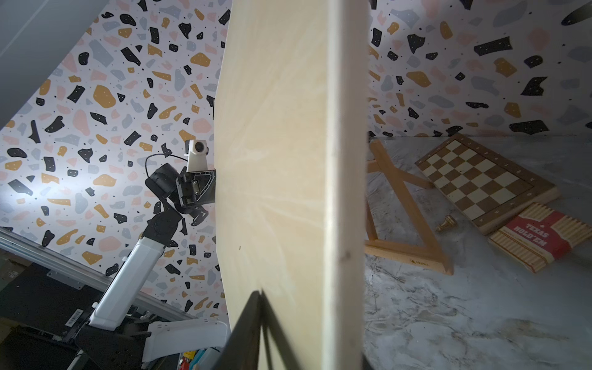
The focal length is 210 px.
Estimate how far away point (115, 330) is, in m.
0.433
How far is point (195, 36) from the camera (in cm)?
69.9
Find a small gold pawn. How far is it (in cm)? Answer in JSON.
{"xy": [449, 224], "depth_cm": 43.3}
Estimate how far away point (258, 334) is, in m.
0.084
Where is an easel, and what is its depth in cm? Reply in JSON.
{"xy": [428, 257], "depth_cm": 38.2}
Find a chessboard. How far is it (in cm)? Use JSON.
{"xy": [490, 188], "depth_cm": 39.8}
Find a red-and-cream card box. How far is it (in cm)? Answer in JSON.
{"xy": [529, 233], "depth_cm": 32.9}
